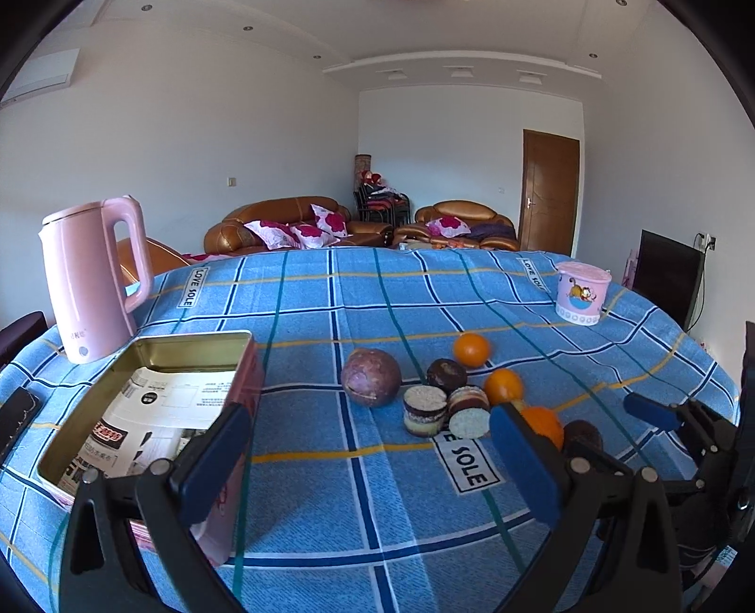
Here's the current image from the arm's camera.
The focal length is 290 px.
* **estimated width of the purple round fruit:** 0.048 m
* **shallower of the blue checked tablecloth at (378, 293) and the open pink tin:** the open pink tin
* **the blue checked tablecloth–the open pink tin at (142, 406) distance:** 0.343 m
